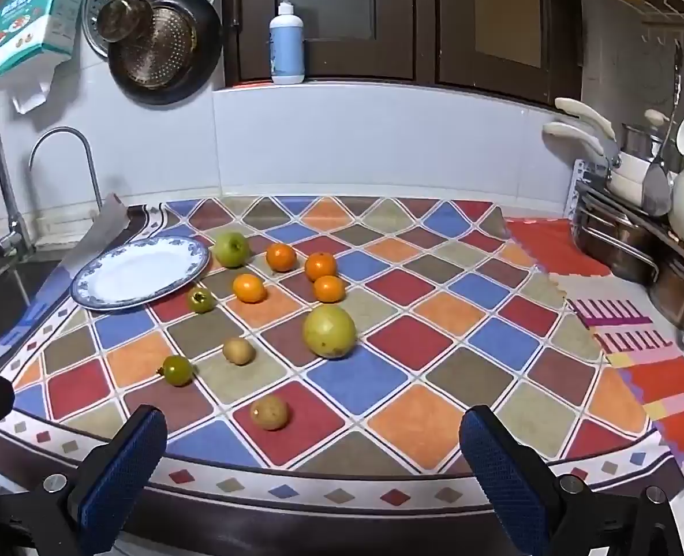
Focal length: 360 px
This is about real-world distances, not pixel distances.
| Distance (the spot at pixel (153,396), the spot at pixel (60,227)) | 64.6 cm |
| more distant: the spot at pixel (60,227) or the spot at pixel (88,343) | the spot at pixel (60,227) |
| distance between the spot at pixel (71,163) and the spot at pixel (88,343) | 51.3 cm |
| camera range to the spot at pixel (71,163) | 58.2 cm |
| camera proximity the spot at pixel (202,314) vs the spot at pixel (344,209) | the spot at pixel (202,314) |
